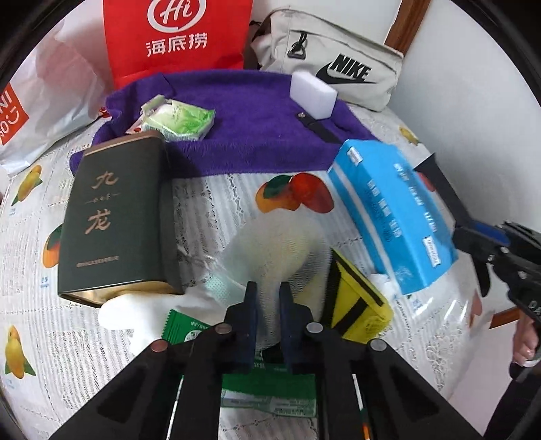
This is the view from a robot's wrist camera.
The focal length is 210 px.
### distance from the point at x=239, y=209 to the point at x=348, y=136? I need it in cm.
20.0

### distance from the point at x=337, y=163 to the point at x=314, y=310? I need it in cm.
15.1

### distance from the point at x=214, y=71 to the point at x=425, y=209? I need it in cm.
34.8

